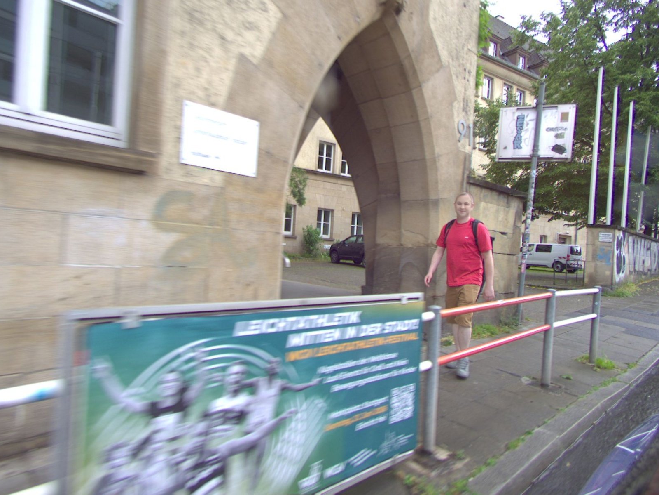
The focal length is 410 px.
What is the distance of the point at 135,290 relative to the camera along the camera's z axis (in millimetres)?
2739

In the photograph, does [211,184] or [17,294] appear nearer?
[17,294]

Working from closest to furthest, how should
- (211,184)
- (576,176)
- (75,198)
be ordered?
(75,198) → (211,184) → (576,176)

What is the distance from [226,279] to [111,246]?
0.91 m

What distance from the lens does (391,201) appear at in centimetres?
604

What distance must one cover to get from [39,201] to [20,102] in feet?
2.12

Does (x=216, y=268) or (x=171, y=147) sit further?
(x=216, y=268)

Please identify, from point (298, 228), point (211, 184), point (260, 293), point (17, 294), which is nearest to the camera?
point (17, 294)

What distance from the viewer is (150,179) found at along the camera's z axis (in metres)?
2.79

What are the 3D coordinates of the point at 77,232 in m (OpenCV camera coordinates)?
(-1.60, -0.09, 2.49)

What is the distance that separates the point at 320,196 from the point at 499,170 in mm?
9657

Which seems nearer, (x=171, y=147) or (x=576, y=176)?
(x=171, y=147)

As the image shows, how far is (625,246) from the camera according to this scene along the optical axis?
1240 centimetres

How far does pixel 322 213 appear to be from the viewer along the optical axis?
24.7 metres

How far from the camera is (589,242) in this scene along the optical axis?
12.0m

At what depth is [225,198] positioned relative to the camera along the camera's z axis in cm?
323

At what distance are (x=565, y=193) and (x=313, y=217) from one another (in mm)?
12537

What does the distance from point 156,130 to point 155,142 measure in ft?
0.27

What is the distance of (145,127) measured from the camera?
2.75 metres

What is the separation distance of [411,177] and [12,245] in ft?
14.9

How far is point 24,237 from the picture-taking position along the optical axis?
2286 mm

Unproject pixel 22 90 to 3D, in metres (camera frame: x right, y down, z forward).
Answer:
(-1.87, -0.91, 2.35)

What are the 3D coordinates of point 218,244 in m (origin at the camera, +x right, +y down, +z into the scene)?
(-0.88, -0.02, 3.20)
